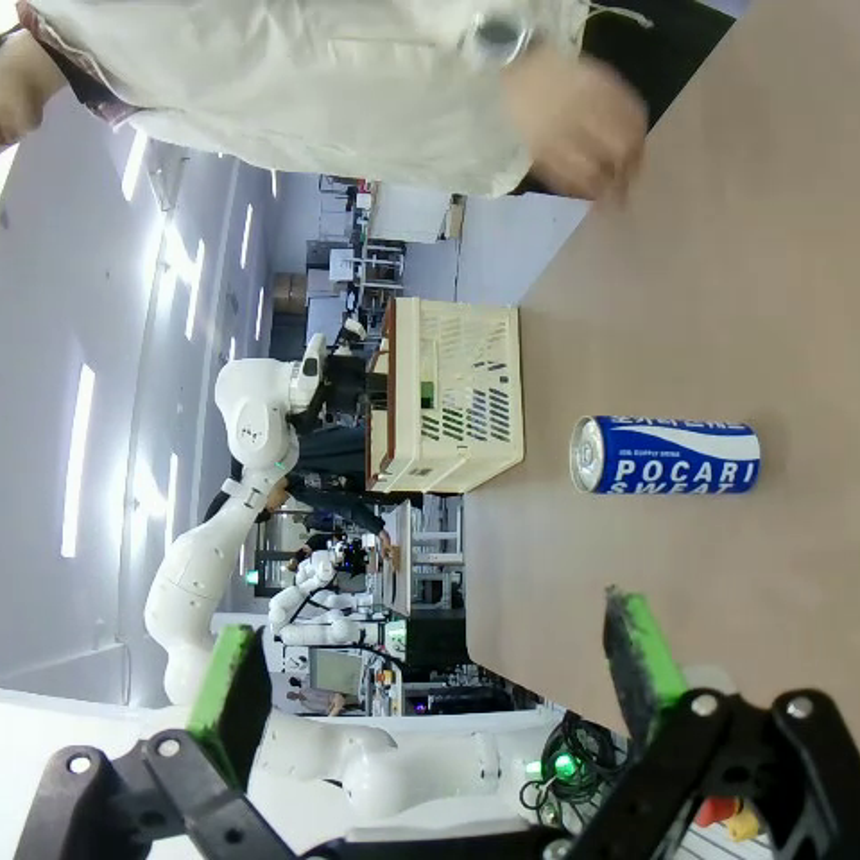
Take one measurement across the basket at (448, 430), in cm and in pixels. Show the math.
Actual span ≈ 20.3 cm
Edges: (387, 395), (520, 395)
Span in pixels = 520 − 387 = 133 px
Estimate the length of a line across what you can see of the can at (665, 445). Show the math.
Actual span ≈ 5.0 cm
Edges: (665, 420), (665, 493)
Span in pixels = 493 − 420 = 73 px
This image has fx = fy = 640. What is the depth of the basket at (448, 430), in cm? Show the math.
Distance = focal length × actual span / span in pixels = 640 × 20.3 / 133 = 97.7 cm
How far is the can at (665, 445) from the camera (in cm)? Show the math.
Distance = focal length × actual span / span in pixels = 640 × 5.0 / 73 = 43.8 cm
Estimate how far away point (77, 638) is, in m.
2.798
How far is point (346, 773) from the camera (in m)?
0.931
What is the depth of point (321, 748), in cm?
95.1
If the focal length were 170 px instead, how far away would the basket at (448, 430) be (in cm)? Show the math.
Distance = focal length × actual span / span in pixels = 170 × 20.3 / 133 = 25.9 cm
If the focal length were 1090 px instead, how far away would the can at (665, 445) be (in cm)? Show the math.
Distance = focal length × actual span / span in pixels = 1090 × 5.0 / 73 = 74.7 cm
